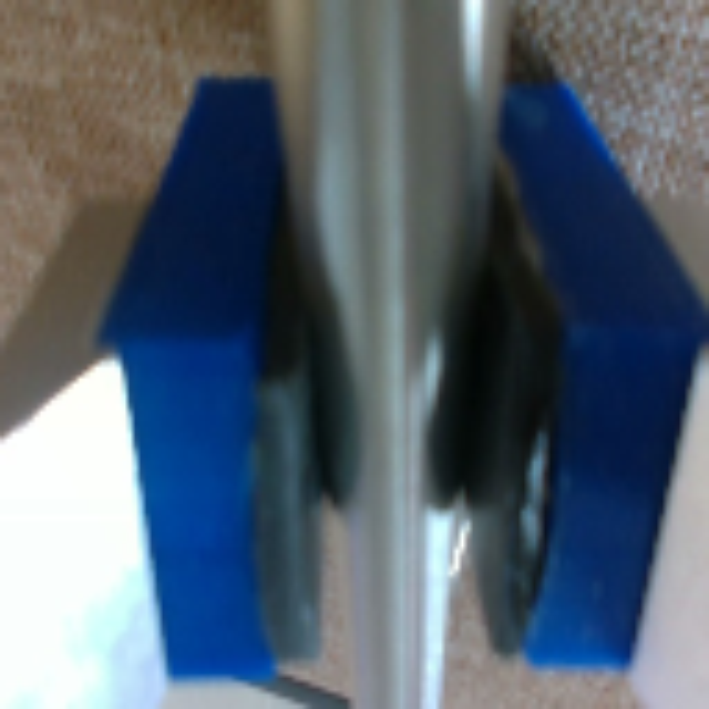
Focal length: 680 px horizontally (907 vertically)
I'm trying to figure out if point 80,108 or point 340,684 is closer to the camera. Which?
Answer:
Point 80,108.
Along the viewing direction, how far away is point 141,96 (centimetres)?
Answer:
8.6 cm.
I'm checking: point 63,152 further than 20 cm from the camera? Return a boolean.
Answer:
False
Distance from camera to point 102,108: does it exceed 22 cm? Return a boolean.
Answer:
False
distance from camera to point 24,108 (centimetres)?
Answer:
9.4 cm.
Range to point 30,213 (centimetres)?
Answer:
10.7 cm.
